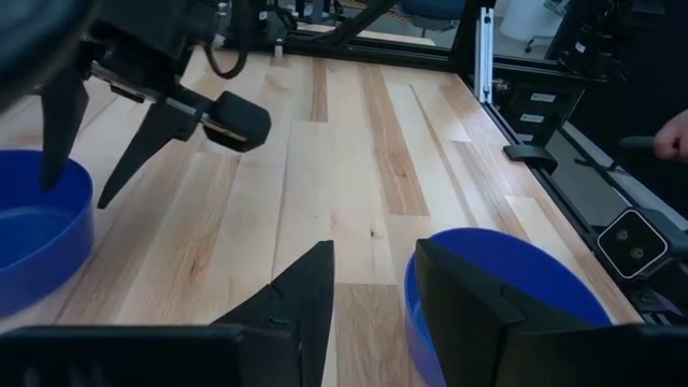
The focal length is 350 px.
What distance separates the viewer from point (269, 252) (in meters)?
0.266

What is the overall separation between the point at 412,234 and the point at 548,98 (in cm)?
52.1

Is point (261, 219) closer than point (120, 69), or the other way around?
point (120, 69)

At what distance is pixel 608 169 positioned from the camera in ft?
7.106

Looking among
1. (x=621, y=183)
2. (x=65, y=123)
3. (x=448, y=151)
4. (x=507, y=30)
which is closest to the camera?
(x=65, y=123)

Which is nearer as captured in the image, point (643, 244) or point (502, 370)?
point (502, 370)

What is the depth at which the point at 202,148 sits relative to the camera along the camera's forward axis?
35.2cm

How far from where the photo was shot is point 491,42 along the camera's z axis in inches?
21.64

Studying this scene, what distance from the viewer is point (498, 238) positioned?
24.3cm

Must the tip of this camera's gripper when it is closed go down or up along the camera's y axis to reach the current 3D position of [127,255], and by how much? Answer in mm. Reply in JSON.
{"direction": "down", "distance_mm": 22}

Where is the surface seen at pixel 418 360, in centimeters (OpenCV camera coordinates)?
(4.3, 9.7, 20.5)

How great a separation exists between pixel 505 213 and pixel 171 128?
0.298 m

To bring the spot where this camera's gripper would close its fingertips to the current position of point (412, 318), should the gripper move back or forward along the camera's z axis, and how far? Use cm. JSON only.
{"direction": "forward", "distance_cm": 8.6}

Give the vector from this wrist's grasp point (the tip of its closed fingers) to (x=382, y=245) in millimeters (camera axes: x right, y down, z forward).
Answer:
(19, 21, 177)

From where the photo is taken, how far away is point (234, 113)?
0.250 metres

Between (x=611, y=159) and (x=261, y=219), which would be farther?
(x=611, y=159)

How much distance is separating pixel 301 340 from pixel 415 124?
16.62 inches

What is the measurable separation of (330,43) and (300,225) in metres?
0.405

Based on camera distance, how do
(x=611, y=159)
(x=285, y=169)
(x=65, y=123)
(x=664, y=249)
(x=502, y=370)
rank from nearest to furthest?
(x=502, y=370)
(x=65, y=123)
(x=664, y=249)
(x=285, y=169)
(x=611, y=159)

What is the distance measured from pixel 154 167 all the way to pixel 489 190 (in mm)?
331

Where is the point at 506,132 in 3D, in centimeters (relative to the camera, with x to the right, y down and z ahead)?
(21.6, -8.7, 46.8)

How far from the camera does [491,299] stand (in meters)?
0.067

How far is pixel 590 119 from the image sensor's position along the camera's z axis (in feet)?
8.048

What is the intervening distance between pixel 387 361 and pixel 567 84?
64.1 centimetres

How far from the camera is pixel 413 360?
217mm

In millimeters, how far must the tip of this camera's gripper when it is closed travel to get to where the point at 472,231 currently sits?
154

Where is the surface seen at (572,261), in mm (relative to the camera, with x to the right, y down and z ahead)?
(195, 56, 298)
